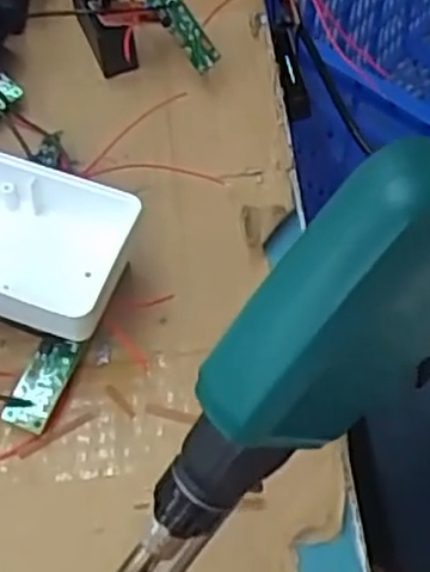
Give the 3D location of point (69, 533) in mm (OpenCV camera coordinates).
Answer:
(-50, 85, 306)

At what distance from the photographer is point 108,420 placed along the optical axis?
0.323 m

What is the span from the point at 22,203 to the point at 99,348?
0.066 metres

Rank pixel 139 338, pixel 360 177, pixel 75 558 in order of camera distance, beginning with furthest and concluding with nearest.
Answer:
pixel 139 338 > pixel 75 558 > pixel 360 177

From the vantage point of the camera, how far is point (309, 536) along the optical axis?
30.2cm

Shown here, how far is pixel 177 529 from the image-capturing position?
234mm

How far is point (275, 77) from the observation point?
399 mm

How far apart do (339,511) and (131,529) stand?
0.239ft

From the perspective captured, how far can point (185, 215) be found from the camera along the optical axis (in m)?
0.358

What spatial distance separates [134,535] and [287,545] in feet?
0.174

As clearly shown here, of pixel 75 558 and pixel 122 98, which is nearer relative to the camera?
pixel 75 558

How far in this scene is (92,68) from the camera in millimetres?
405

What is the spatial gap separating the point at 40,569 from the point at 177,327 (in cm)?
9.9

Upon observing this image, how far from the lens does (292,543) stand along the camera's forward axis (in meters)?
0.301

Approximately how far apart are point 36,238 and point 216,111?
106 mm

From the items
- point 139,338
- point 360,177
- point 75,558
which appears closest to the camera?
point 360,177

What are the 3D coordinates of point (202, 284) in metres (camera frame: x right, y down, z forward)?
(-0.005, -0.001, 0.348)

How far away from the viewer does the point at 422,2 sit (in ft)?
4.427

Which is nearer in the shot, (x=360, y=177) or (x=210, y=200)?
(x=360, y=177)

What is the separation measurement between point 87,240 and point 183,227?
1.81 inches

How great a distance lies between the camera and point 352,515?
30.5cm

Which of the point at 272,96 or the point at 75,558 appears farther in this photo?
the point at 272,96

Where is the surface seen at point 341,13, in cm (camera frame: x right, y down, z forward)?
(17.3, -37.4, 113.4)
